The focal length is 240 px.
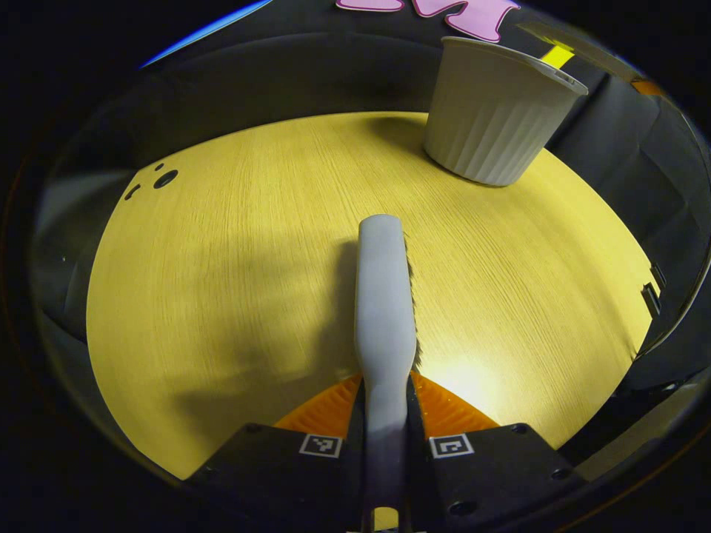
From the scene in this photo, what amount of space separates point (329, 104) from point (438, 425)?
47.9cm

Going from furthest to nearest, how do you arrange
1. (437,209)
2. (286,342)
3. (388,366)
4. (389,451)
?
(437,209), (286,342), (388,366), (389,451)

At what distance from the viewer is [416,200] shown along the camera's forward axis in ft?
0.78

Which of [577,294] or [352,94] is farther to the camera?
[352,94]

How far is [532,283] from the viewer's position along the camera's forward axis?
0.19 m

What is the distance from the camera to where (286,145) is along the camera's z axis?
291mm

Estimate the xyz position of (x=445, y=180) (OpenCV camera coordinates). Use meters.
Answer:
(0.109, -0.123, 0.262)

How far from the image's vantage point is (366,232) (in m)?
0.16

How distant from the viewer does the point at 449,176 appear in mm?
267

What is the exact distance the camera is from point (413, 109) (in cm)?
37.6

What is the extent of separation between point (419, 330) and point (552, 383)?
0.490 feet

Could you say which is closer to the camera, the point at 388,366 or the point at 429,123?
the point at 388,366

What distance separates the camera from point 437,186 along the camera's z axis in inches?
9.98

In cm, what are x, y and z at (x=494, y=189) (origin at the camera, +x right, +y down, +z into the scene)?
(18.1, -12.0, 26.0)

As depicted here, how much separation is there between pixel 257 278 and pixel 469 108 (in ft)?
0.95

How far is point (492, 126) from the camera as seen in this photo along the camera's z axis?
0.18 metres

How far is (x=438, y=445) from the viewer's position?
5.7 cm

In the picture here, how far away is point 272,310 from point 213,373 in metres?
0.08

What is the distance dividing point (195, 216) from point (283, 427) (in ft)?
0.82

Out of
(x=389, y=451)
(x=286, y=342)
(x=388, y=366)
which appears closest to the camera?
(x=389, y=451)

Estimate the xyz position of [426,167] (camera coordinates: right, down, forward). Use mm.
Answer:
(88, -147, 273)

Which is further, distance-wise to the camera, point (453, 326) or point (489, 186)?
point (489, 186)

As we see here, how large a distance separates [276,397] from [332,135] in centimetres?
36.9
